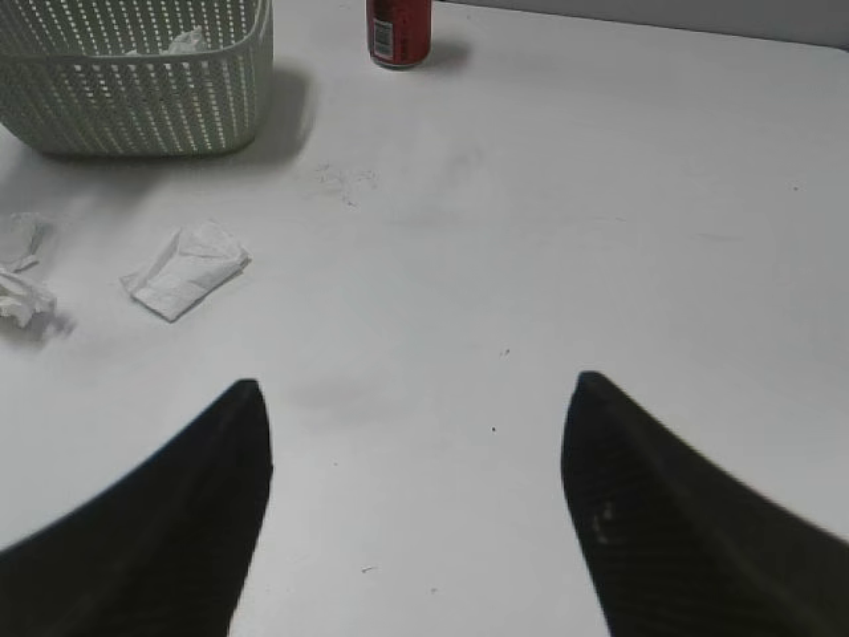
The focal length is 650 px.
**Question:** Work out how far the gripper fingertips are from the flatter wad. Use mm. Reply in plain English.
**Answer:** Approximately 321 millimeters.

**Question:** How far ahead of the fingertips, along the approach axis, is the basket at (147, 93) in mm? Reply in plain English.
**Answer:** Looks like 348 millimeters.

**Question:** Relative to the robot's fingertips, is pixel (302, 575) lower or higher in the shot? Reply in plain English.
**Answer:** Pixel (302, 575) is lower in the shot.

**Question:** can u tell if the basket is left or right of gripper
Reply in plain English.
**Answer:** Hmm, left.

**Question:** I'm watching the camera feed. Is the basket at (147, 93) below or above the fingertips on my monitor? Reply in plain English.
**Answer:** The basket at (147, 93) appears above the fingertips in the photo.

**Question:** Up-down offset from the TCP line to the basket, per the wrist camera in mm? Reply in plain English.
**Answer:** Nudge it 16 millimeters up.

